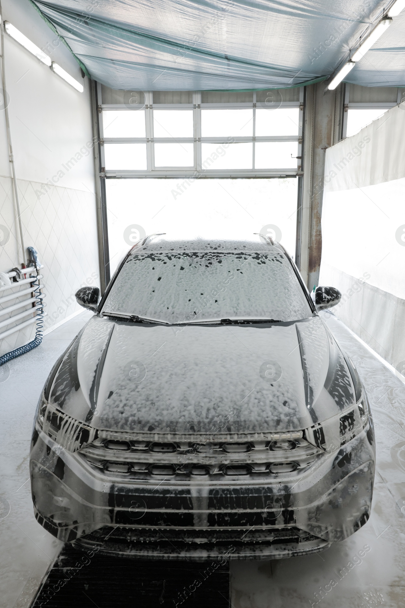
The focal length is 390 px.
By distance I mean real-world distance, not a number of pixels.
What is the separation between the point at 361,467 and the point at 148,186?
726 cm

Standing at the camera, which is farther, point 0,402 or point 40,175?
point 40,175

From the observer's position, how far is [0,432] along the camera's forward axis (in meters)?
2.79

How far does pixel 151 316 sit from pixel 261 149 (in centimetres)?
624

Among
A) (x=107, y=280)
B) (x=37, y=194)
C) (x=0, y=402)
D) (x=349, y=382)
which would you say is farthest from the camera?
(x=107, y=280)

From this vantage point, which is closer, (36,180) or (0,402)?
(0,402)

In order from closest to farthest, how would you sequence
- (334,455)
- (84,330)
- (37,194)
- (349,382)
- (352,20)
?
(334,455) < (349,382) < (84,330) < (352,20) < (37,194)

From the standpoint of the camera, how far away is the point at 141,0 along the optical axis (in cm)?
387

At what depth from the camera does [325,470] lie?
139cm

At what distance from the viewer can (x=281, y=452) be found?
138 cm

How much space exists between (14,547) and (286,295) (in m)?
1.86

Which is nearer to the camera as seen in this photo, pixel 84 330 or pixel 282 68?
pixel 84 330

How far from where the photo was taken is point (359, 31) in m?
4.63

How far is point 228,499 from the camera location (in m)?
1.32

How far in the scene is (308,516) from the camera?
4.45ft

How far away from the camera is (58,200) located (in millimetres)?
5857

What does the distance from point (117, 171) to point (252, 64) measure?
324 centimetres

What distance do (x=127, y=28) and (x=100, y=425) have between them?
490cm

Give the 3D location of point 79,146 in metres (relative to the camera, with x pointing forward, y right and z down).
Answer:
(6.87, -2.17, -2.77)

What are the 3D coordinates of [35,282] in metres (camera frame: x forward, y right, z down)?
(4.94, -2.11, -0.27)

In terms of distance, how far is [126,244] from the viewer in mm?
8274

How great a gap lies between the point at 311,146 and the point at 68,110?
441cm

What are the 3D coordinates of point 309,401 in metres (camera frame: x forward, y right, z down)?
(1.51, 0.41, 0.38)
